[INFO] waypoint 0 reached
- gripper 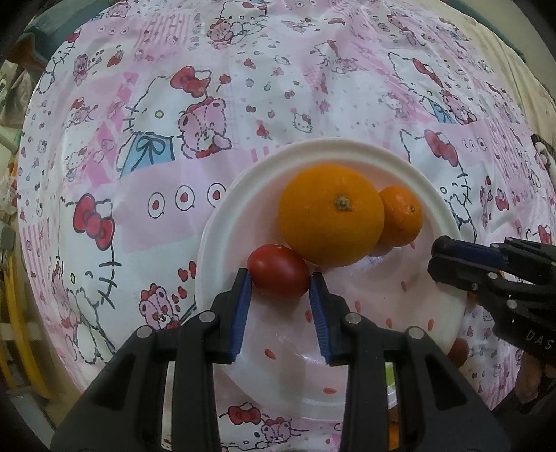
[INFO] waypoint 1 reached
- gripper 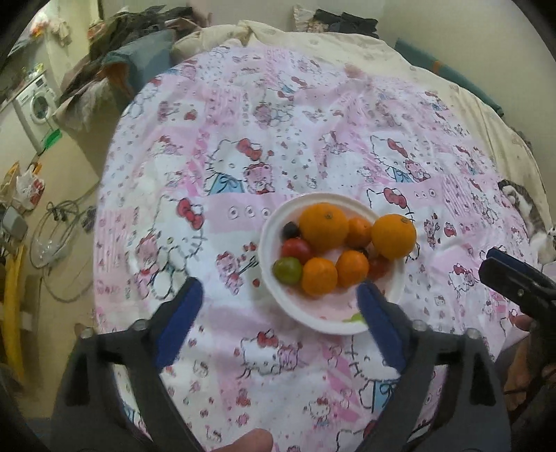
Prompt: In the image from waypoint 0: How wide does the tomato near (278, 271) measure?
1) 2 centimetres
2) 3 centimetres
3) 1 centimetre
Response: 2) 3 centimetres

